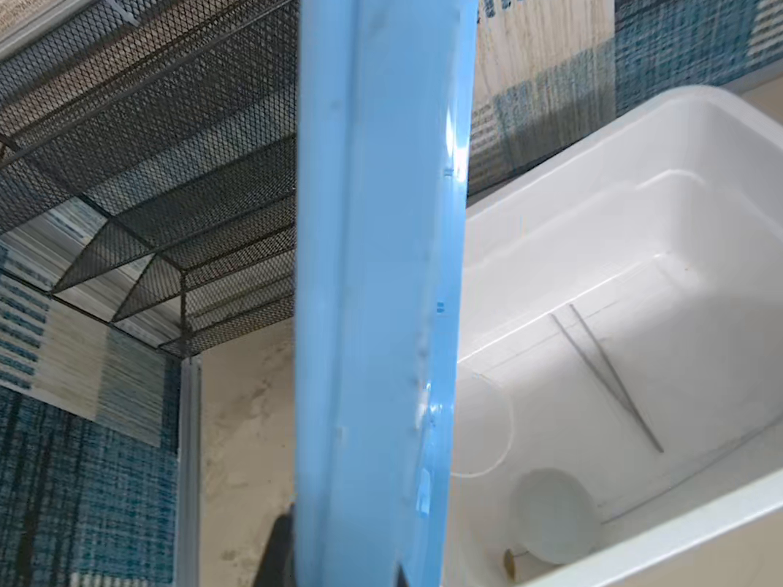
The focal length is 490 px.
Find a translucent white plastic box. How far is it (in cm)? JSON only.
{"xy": [714, 296], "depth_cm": 43.4}
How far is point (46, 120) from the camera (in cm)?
42.8
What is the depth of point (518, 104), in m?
0.545
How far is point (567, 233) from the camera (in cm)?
41.8
